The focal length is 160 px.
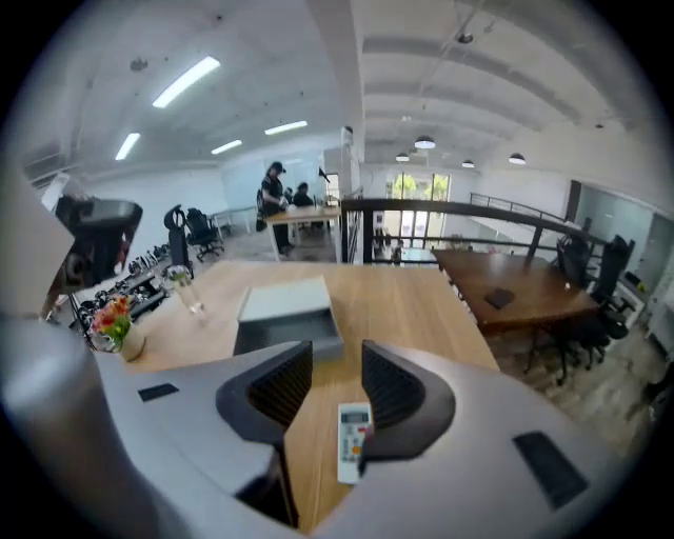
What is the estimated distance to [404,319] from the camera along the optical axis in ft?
1.374

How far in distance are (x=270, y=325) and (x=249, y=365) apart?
0.385 metres

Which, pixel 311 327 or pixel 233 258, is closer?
pixel 311 327

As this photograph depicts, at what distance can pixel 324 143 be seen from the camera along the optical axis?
4271 millimetres

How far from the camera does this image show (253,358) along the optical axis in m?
0.074

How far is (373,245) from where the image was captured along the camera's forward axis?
1.012 meters

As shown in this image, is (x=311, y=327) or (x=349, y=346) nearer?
(x=349, y=346)

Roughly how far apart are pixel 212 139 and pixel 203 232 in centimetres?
348.4

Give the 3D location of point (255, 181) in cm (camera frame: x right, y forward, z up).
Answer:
(-285.2, 476.8, 293.7)

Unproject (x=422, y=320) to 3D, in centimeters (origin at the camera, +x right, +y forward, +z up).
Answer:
(24.3, 40.9, -15.6)

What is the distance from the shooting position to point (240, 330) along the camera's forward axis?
33.9cm

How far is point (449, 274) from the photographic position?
25.40 inches

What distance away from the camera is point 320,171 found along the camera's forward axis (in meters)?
2.197

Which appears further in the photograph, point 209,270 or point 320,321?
point 209,270

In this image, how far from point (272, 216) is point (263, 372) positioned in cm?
250.8

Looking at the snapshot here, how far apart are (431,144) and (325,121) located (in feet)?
10.157

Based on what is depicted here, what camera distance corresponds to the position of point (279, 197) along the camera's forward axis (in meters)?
2.384
